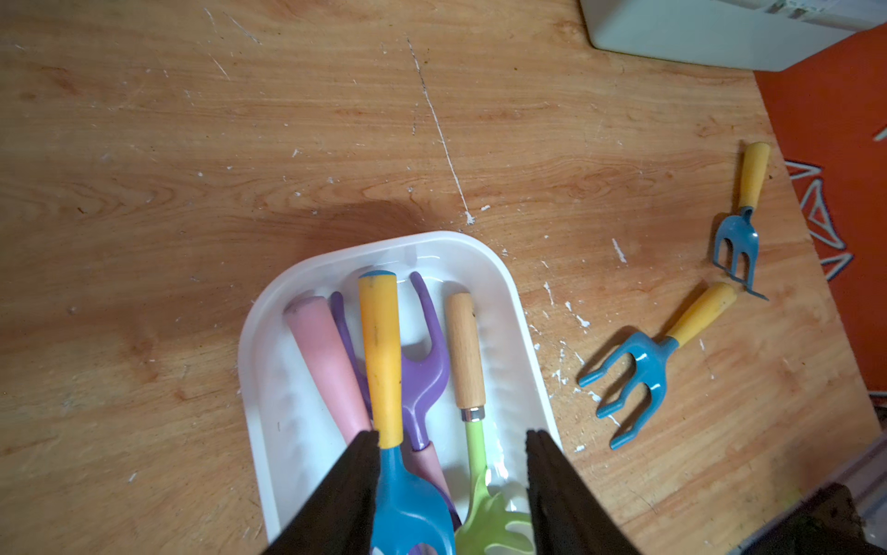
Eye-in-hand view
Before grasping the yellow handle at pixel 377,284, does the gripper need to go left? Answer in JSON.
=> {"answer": true}
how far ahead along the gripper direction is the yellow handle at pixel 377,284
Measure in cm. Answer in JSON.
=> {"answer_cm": 11.0}
